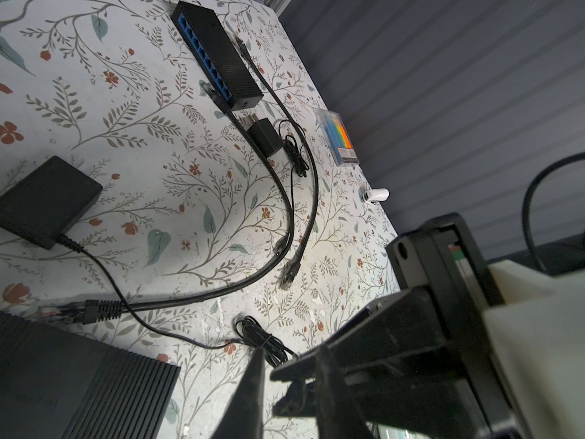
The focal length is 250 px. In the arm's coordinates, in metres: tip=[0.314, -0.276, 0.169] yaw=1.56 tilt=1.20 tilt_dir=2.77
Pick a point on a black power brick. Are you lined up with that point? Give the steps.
Black power brick: pixel (42, 201)
Going straight down, the gripper lands at: (289, 361)
Offset right in the picture ≈ -0.105 m
Offset up in the picture ≈ 0.090 m
Picture right, in the arm's axes = (cos(yaw), sin(yaw)) = (cos(1.56), sin(1.56)) = (0.011, 1.000)
Picture up, in the arm's axes = (-sin(yaw), cos(yaw)) = (-1.000, 0.011)
Move = offset right × picture right + offset up × picture up = -0.105 × (0.011, 1.000) + 0.090 × (-1.000, 0.011) = (-0.091, -0.104) m
Goal = tip + move = (0.314, -0.276) + (-0.091, -0.104) = (0.223, -0.380) m
Distance to move = √((-0.091)² + (-0.104)²) = 0.138 m
Lined up (within 0.02 m)? 0.138 ≥ 0.02, so no
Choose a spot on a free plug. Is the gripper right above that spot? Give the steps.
Free plug: pixel (289, 273)
Going straight down, the gripper lands at: (289, 361)
Offset right in the picture ≈ 0.133 m
Offset up in the picture ≈ 0.113 m
Picture right, in the arm's axes = (cos(yaw), sin(yaw)) = (cos(1.56), sin(1.56)) = (0.011, 1.000)
Picture up, in the arm's axes = (-sin(yaw), cos(yaw)) = (-1.000, 0.011)
Move = offset right × picture right + offset up × picture up = 0.133 × (0.011, 1.000) + 0.113 × (-1.000, 0.011) = (-0.112, 0.134) m
Goal = tip + move = (0.314, -0.276) + (-0.112, 0.134) = (0.202, -0.142) m
Distance to move = √((-0.112)² + 0.134²) = 0.175 m
Lined up (within 0.02 m)? 0.175 ≥ 0.02, so no
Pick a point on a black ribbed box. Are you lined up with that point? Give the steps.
Black ribbed box: pixel (35, 379)
Going straight down, the gripper lands at: (289, 361)
Offset right in the picture ≈ -0.069 m
Offset up in the picture ≈ -0.003 m
Picture right, in the arm's axes = (cos(yaw), sin(yaw)) = (cos(1.56), sin(1.56)) = (0.011, 1.000)
Picture up, in the arm's axes = (-sin(yaw), cos(yaw)) = (-1.000, 0.011)
Move = offset right × picture right + offset up × picture up = -0.069 × (0.011, 1.000) + (-0.003) × (-1.000, 0.011) = (0.002, -0.069) m
Goal = tip + move = (0.314, -0.276) + (0.002, -0.069) = (0.316, -0.345) m
Distance to move = √(0.002² + (-0.069)²) = 0.069 m
Lined up (within 0.02 m)? 0.069 ≥ 0.02, so no
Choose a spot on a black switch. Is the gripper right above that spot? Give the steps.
Black switch: pixel (216, 57)
Going straight down, the gripper lands at: (289, 361)
Offset right in the picture ≈ -0.031 m
Offset up in the picture ≈ 0.363 m
Picture right, in the arm's axes = (cos(yaw), sin(yaw)) = (cos(1.56), sin(1.56)) = (0.011, 1.000)
Picture up, in the arm's axes = (-sin(yaw), cos(yaw)) = (-1.000, 0.011)
Move = offset right × picture right + offset up × picture up = -0.031 × (0.011, 1.000) + 0.363 × (-1.000, 0.011) = (-0.363, -0.027) m
Goal = tip + move = (0.314, -0.276) + (-0.363, -0.027) = (-0.049, -0.303) m
Distance to move = √((-0.363)² + (-0.027)²) = 0.364 m
Lined up (within 0.02 m)? 0.364 ≥ 0.02, so no
